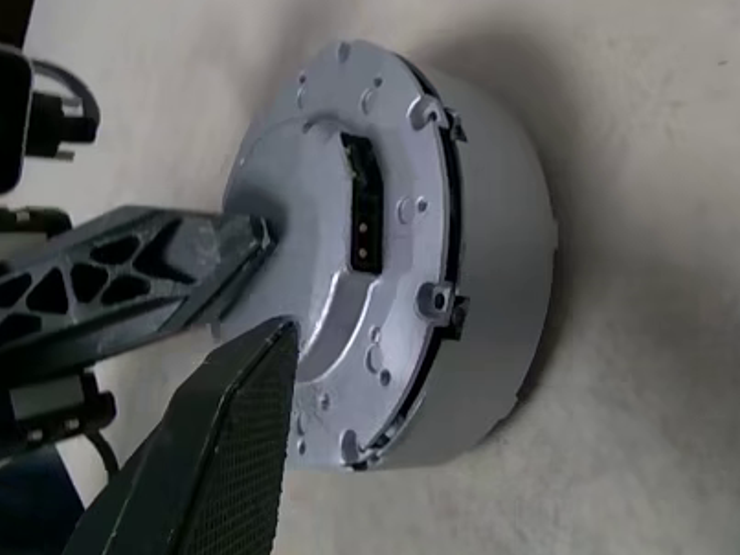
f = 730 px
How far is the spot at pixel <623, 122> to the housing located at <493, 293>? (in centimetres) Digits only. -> 4.0
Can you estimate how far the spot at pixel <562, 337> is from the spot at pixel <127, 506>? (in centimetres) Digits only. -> 8.4
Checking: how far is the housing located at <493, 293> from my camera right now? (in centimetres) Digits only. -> 12.1
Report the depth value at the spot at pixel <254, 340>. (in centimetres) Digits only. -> 9.7
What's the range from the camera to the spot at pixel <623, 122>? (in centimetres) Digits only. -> 12.6
